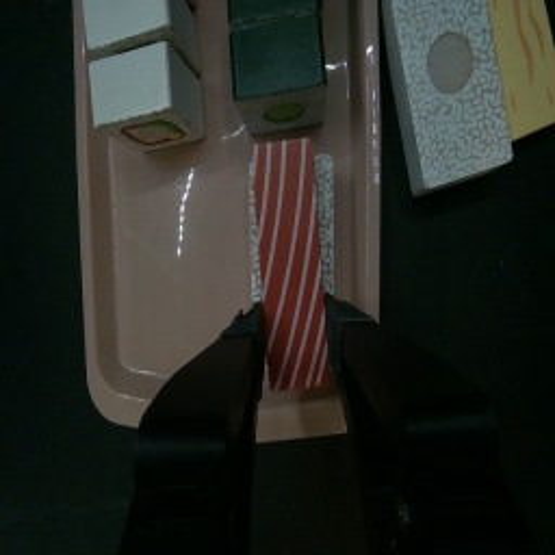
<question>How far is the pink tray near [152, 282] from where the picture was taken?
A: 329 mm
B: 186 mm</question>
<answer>B</answer>
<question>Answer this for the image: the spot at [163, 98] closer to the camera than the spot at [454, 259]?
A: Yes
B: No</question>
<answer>A</answer>
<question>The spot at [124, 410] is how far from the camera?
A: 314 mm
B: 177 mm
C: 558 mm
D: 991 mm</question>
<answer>B</answer>
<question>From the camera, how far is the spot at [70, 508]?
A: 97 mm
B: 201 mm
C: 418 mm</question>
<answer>B</answer>
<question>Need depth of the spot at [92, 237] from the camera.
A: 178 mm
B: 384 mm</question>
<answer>A</answer>
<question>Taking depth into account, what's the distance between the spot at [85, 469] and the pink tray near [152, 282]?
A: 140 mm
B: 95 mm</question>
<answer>B</answer>
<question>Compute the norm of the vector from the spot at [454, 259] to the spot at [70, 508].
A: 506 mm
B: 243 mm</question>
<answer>B</answer>
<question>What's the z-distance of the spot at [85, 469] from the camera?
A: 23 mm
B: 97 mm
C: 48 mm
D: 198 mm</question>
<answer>D</answer>
